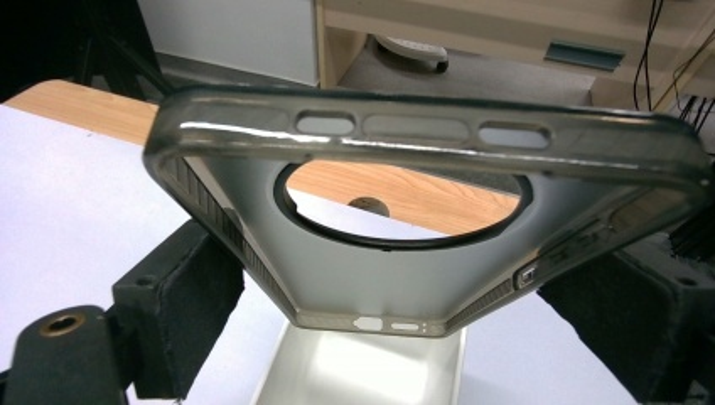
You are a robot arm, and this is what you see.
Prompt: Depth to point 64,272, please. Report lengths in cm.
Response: 32.3

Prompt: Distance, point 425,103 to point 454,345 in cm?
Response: 19.0

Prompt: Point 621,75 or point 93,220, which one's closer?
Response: point 93,220

